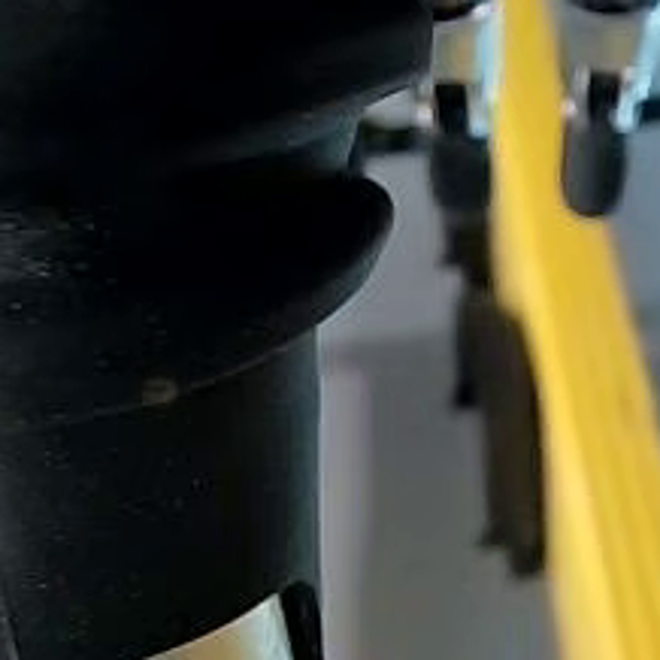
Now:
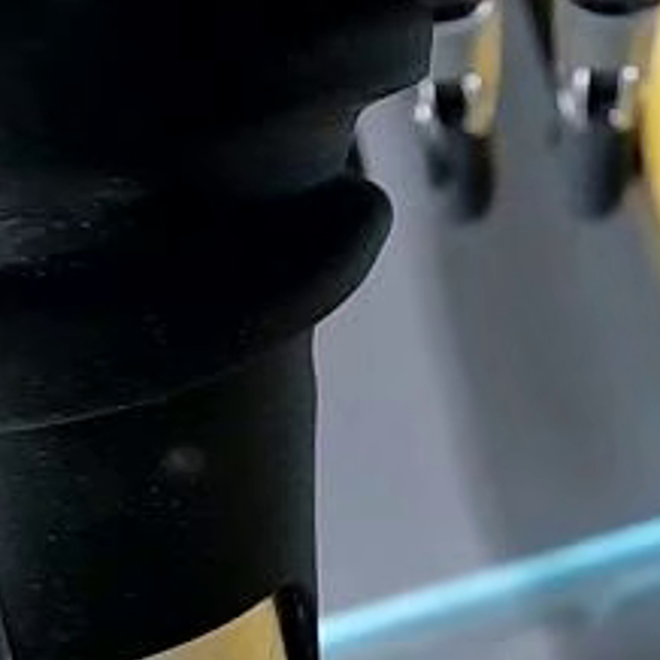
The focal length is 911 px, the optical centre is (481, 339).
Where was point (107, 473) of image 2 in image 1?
on the gripper
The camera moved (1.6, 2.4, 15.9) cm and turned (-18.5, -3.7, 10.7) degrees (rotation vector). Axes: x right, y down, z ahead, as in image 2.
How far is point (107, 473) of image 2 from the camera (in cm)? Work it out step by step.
Same point in image 1: it moves with the camera, so can't triangulate
Depth by eye ≈ 7.1 cm
